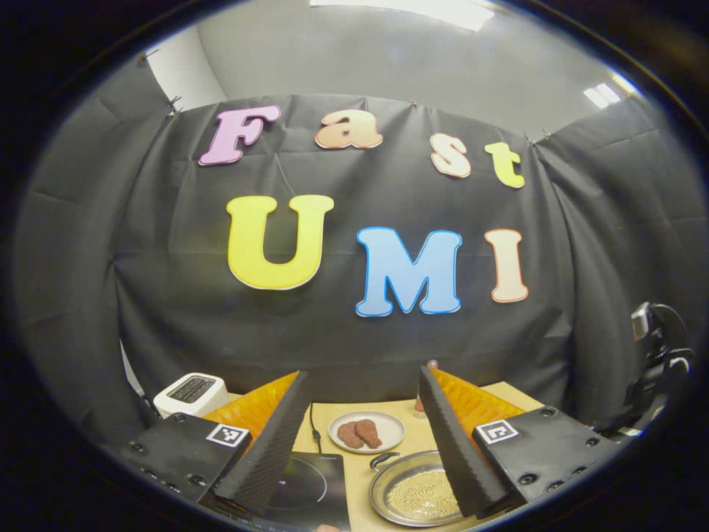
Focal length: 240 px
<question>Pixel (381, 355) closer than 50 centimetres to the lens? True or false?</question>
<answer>false</answer>
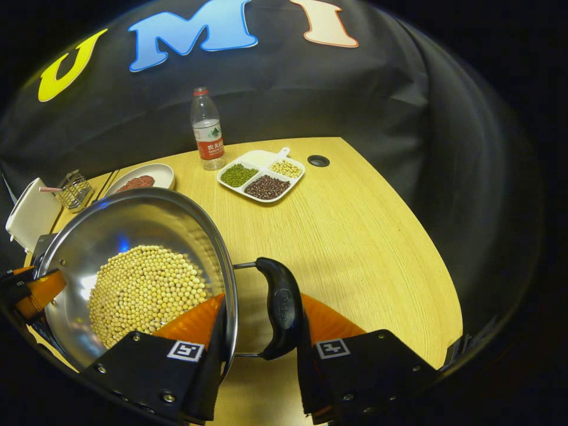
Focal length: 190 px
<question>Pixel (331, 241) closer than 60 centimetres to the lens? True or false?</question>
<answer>true</answer>
